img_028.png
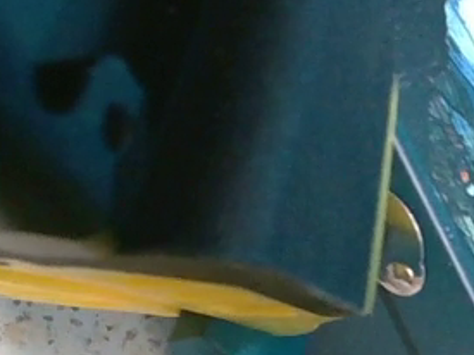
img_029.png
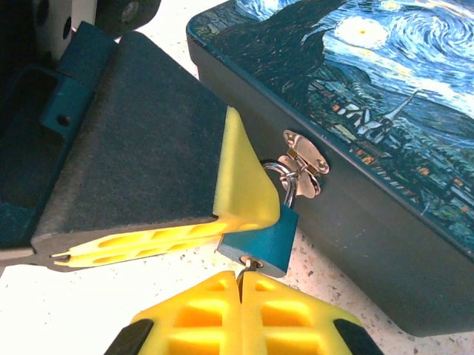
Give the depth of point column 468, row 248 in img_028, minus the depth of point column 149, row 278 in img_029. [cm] -4.6 cm
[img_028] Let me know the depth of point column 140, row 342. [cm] 16.9 cm
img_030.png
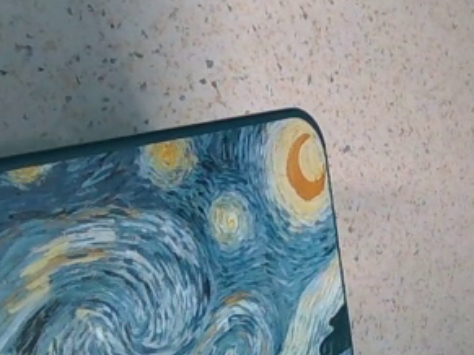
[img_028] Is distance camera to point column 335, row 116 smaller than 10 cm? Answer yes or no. Yes
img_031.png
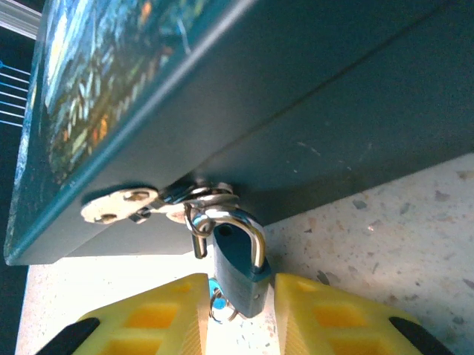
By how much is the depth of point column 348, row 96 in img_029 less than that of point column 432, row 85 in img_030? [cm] 31.7 cm
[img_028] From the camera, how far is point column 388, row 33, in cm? 7.8 cm
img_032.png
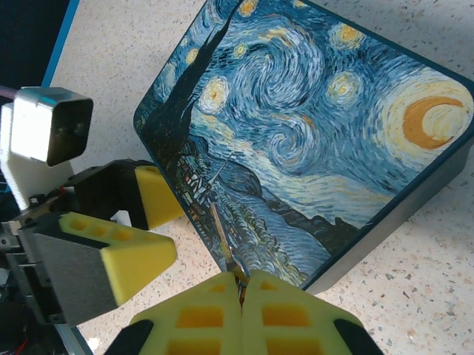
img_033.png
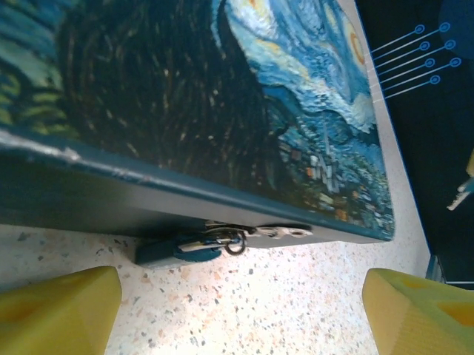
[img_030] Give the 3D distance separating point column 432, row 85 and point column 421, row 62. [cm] 2.1 cm
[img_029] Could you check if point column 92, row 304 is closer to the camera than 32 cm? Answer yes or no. Yes
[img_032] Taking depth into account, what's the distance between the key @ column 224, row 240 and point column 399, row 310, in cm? 10.7 cm
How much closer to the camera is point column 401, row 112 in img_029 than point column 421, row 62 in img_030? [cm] 31.1 cm
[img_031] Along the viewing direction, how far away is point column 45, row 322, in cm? 33.4 cm
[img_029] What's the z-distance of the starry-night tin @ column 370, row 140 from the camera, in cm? 10.4 cm
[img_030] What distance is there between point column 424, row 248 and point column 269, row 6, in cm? 20.0 cm
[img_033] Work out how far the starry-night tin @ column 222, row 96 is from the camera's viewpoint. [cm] 6.2 cm
